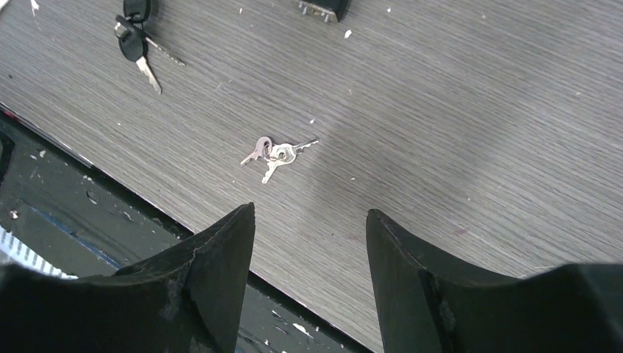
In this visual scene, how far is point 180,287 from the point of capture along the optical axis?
0.224 ft

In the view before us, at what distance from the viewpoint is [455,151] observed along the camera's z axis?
0.672ft

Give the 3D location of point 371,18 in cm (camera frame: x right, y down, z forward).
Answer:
(3.8, -10.4, 20.6)

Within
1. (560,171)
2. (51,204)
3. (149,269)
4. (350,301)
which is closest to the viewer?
(149,269)

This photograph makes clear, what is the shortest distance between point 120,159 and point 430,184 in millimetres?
255

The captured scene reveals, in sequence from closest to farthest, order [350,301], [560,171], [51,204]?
1. [560,171]
2. [350,301]
3. [51,204]

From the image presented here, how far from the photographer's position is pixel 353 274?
0.771 ft

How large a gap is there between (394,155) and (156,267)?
0.560ft

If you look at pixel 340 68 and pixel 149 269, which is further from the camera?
pixel 340 68

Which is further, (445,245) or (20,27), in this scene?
(20,27)

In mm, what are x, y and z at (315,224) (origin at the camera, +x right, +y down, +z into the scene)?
(2, 35, 237)

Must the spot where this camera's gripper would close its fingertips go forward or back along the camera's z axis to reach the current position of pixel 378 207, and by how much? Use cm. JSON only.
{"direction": "forward", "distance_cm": 7.4}

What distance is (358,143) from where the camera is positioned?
22.0 centimetres

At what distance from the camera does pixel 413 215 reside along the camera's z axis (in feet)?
0.713

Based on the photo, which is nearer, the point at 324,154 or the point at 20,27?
the point at 324,154

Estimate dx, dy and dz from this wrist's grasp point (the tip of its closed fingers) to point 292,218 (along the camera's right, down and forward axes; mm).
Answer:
(-12, 14, 91)

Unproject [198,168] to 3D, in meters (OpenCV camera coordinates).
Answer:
(-0.092, -0.008, 0.255)

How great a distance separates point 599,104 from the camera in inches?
7.15

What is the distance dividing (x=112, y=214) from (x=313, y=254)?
18.8 centimetres

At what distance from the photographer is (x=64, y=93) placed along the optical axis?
280 mm

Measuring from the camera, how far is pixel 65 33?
27.0 centimetres

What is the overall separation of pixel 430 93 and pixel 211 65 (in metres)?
0.160

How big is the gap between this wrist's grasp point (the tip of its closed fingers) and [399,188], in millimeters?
92

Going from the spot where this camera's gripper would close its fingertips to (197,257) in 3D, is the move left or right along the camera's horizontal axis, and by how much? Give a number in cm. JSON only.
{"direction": "left", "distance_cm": 2.8}

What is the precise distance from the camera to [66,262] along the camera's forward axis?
0.993ft

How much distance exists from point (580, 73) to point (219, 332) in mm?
229

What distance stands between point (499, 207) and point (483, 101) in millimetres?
68
